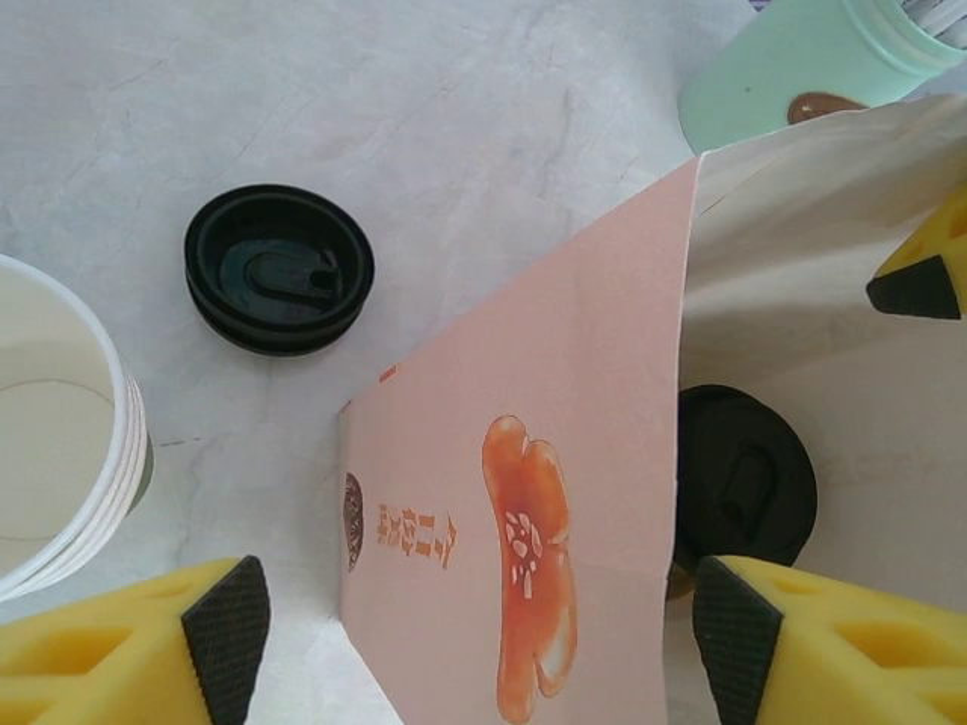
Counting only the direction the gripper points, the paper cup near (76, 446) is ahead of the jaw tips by 12.7 cm.
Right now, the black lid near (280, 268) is 25.2 cm from the gripper tips.
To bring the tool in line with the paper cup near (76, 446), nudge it left.
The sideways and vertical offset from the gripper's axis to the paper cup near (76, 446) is 15.8 cm left and 5.9 cm down.
